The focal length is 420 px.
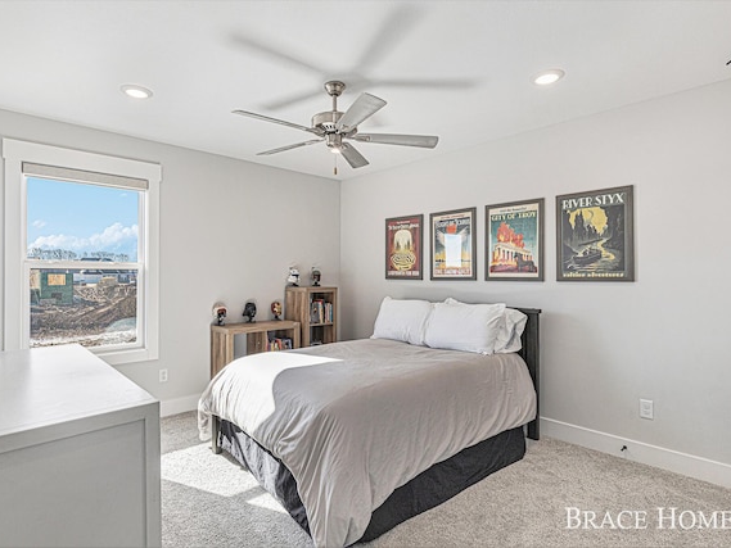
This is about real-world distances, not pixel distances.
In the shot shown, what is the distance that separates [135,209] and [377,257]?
2486 mm

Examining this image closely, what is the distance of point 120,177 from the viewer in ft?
11.5

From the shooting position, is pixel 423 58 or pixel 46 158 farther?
pixel 46 158

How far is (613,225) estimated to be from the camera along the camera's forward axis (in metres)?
3.05

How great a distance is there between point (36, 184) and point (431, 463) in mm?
3503

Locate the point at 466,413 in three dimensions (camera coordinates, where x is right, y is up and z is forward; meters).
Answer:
(0.62, -0.87, 2.61)

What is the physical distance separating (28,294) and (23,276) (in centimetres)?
14

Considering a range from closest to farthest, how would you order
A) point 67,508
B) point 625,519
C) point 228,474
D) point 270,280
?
point 67,508 → point 625,519 → point 228,474 → point 270,280

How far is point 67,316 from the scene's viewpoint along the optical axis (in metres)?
3.33

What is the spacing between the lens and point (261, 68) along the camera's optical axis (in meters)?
2.39

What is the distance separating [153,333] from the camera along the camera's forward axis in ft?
12.1

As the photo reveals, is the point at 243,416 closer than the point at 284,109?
Yes

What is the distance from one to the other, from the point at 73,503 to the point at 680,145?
358 centimetres

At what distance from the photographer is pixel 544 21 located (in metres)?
1.99

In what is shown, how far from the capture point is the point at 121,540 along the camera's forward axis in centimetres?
110

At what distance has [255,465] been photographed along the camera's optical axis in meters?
2.51

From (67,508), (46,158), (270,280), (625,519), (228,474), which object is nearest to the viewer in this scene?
(67,508)

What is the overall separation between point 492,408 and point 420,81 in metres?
2.15

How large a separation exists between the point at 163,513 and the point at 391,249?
318 cm

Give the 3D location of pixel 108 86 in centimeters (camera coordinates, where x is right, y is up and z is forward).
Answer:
(-163, 119, 261)

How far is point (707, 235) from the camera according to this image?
8.81 feet

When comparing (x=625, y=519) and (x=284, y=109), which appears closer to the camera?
(x=625, y=519)

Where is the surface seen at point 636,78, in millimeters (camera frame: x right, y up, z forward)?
(1649, 1191, 2599)
